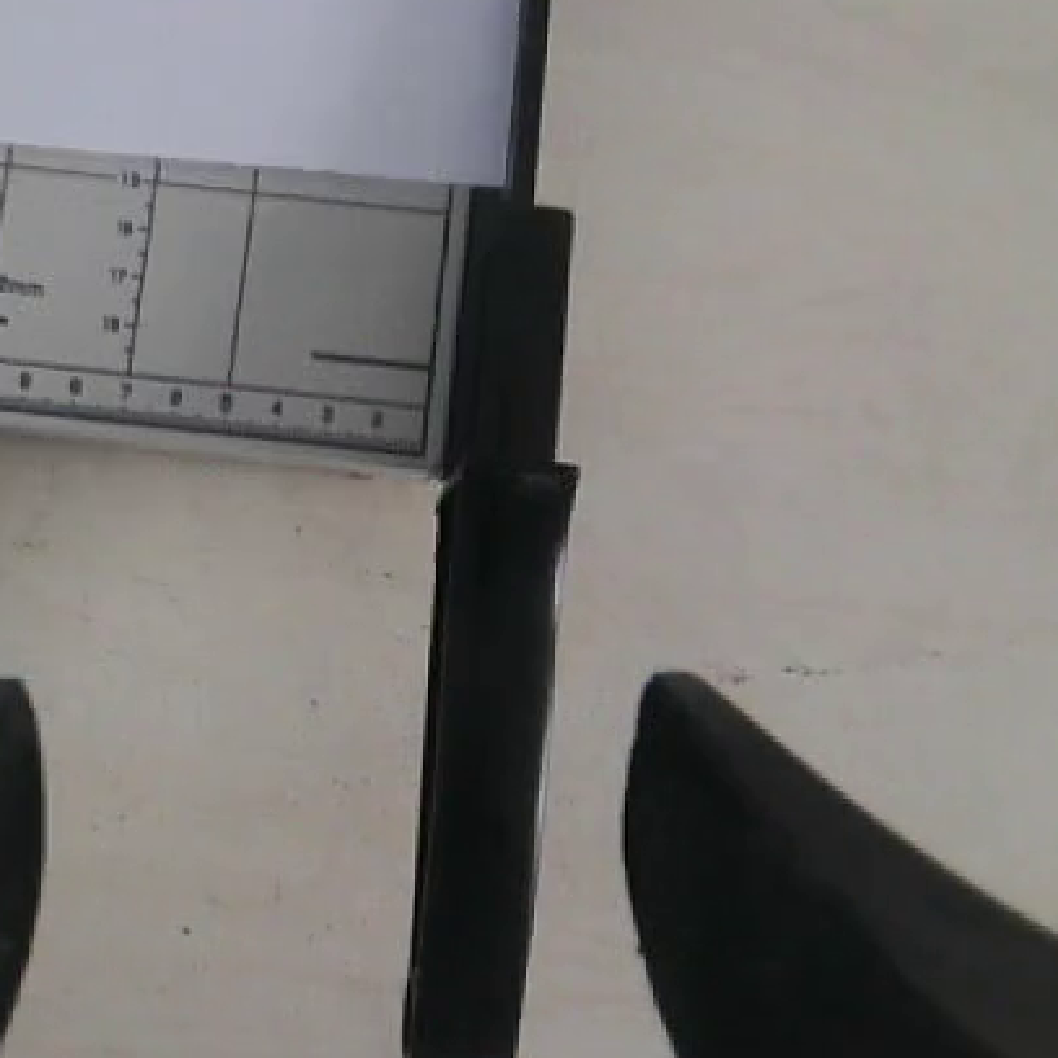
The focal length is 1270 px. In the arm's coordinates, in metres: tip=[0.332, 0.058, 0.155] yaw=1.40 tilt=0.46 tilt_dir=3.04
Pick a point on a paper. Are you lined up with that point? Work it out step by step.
Paper: at (245, 11)
Going straight down, the gripper lands at: (348, 646)
Gap right in the image ≈ -0.024 m
Gap up in the image ≈ 0.131 m
Image right, in the arm's axes = (cos(yaw), sin(yaw)) = (cos(1.40), sin(1.40)) = (0.170, 0.985)
Image up, in the arm's axes = (-sin(yaw), cos(yaw)) = (-0.985, 0.170)
Move = gap right × image right + gap up × image up = -0.024 × (0.170, 0.985) + 0.131 × (-0.985, 0.170) = (-0.133, -0.001) m
Target = tip + move = (0.332, 0.058) + (-0.133, -0.001) = (0.199, 0.057) m
Distance to move = √((-0.133)² + (-0.001)²) = 0.133 m
Lined up (within 0.02 m)? 0.133 ≥ 0.02, so no
